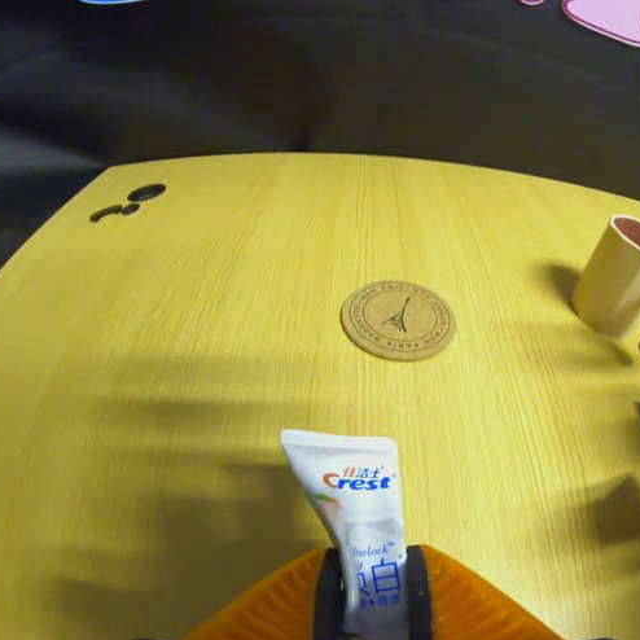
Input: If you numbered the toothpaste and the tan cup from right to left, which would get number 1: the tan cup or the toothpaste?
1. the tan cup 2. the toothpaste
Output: 1.
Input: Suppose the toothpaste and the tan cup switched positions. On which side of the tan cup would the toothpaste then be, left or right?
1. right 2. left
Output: 1.
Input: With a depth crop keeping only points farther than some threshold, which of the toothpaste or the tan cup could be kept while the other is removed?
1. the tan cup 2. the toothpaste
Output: 1.
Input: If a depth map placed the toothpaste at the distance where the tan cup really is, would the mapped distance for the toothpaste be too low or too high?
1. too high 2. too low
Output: 1.
